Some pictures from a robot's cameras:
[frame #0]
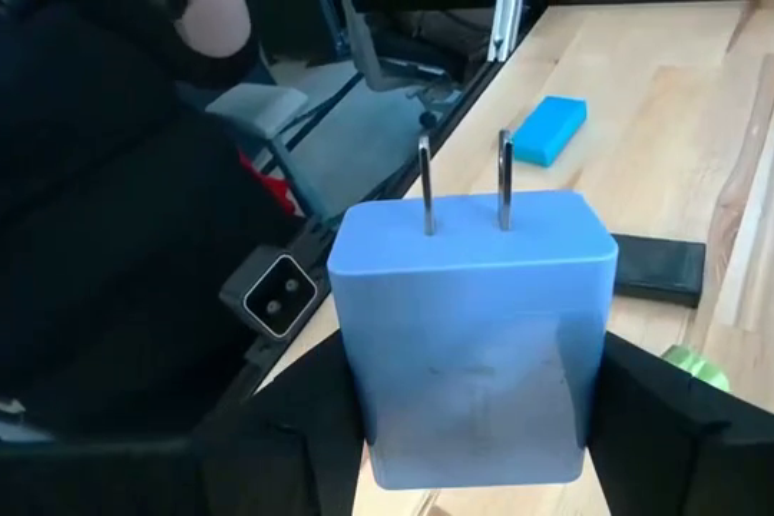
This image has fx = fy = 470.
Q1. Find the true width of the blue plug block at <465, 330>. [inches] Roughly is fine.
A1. 2

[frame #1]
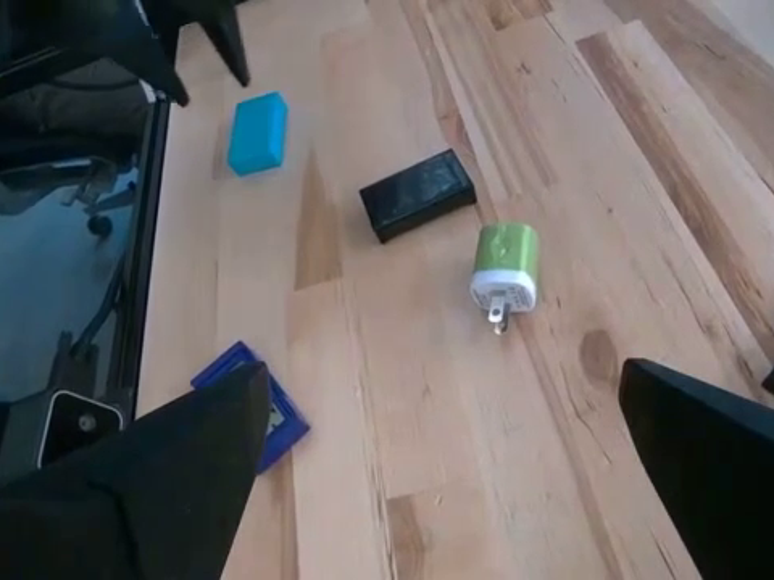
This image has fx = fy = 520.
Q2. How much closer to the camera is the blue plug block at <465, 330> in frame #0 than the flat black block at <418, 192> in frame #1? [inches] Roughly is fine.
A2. 9

